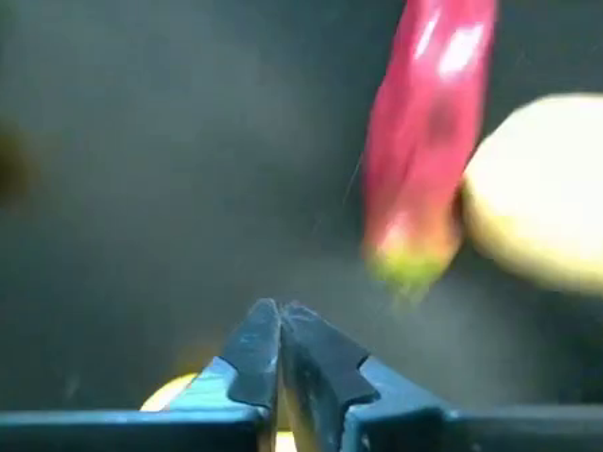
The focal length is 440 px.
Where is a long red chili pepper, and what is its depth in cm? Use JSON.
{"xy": [428, 107], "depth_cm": 15.6}
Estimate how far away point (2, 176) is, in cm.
24.0
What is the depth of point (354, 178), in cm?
19.8
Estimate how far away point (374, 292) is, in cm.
20.6
